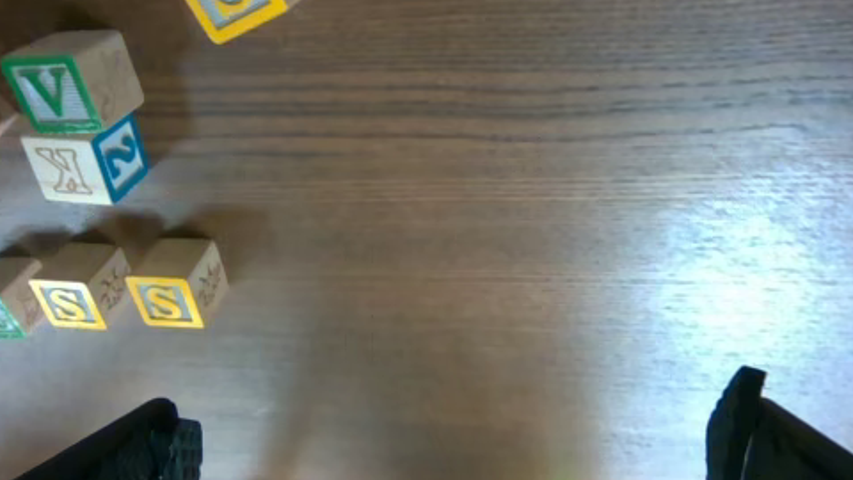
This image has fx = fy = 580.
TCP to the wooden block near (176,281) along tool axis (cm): 15.3
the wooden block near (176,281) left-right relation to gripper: left
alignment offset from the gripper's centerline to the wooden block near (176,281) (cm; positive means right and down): -11.2, 6.0
